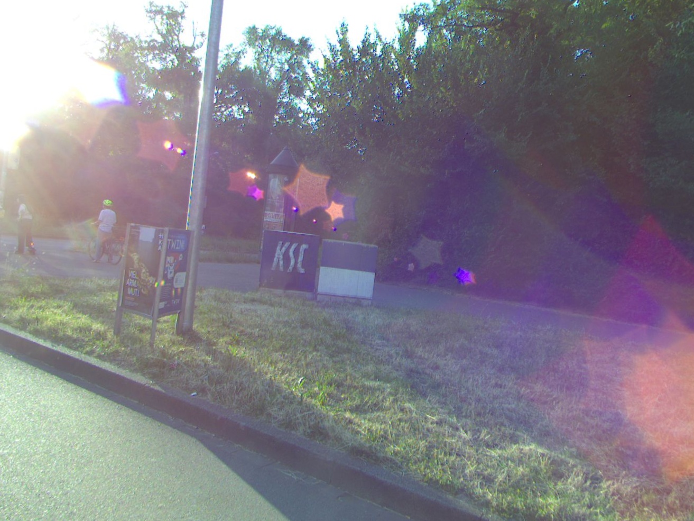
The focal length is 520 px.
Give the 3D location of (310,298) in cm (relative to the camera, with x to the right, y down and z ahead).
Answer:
(-73, 74, 1065)

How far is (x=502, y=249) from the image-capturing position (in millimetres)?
15626

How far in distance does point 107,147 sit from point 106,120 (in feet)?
7.85

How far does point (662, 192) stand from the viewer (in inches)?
510

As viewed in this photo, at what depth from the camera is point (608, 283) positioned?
14319mm

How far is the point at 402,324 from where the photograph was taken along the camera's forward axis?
828 centimetres

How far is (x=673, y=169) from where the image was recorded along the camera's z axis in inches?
477

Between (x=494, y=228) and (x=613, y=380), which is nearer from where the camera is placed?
(x=613, y=380)

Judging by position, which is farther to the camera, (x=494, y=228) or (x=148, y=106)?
(x=148, y=106)

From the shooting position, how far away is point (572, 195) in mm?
14081

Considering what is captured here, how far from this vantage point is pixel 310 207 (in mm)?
64785

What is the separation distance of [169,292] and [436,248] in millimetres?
12468

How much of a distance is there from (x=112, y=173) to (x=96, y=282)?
1409 inches

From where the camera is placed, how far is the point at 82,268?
13.1 metres

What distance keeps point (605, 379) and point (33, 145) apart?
42123 millimetres

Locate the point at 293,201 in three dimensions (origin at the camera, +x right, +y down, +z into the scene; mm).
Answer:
(-2468, -2659, 24430)

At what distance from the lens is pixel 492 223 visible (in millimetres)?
16277

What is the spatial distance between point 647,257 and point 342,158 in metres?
11.4

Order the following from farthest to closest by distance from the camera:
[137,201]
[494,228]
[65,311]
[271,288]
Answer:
1. [137,201]
2. [494,228]
3. [271,288]
4. [65,311]

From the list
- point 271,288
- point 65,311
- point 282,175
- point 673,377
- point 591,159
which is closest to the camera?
point 673,377

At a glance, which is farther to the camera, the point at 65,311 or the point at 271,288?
the point at 271,288

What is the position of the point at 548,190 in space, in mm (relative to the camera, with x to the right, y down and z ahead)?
(5922, -1963, 14953)

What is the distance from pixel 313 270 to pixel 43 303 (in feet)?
15.5
